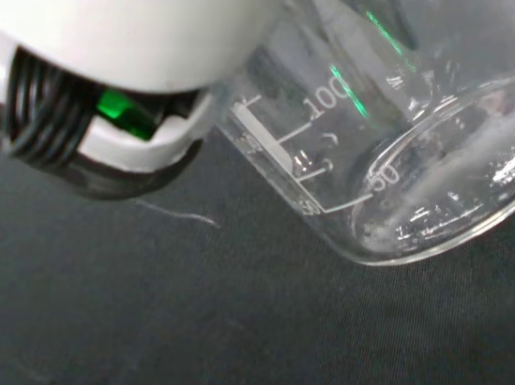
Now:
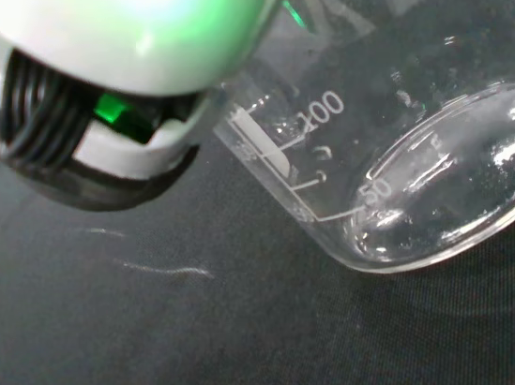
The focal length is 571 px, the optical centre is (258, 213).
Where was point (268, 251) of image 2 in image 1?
[268, 214]
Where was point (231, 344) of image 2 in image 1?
[240, 284]
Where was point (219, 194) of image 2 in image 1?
[218, 151]
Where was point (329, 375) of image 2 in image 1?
[321, 318]
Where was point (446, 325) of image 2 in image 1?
[406, 295]
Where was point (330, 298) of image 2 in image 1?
[321, 262]
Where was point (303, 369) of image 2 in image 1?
[300, 311]
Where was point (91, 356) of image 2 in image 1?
[109, 275]
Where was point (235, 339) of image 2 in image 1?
[244, 281]
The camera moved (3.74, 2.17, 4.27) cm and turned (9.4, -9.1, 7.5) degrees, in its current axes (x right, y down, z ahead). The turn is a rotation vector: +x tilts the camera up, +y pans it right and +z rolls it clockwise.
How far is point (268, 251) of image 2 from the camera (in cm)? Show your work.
Match in image 1: (268, 214)
Lens distortion: small
With the camera's turn undone = (268, 214) rotated by (-9.4, 9.1, -7.5) degrees = (367, 302)
Shift in x = 367 - 268 = 99 px
Pixels from centre = 367 - 258 = 109 px
Depth = (focal length · move right - pixels from centre · move ahead) / shift = (571 · 3.74 - 109 · 4.27) / 99 = (2135.54 - 465.43) / 99 = 1670.11 / 99 = 16.9 cm
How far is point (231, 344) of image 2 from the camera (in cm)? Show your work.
Match in image 1: (240, 284)
Lens distortion: small
With the camera's turn undone = (240, 284) rotated by (-9.4, 9.1, -7.5) degrees = (348, 379)
Shift in x = 348 - 231 = 117 px
Pixels from centre = 348 - 258 = 90 px
Depth = (focal length · move right - pixels from centre · move ahead) / shift = (571 · 3.74 - 90 · 4.27) / 117 = (2135.54 - 384.3) / 117 = 1751.24 / 117 = 15.0 cm
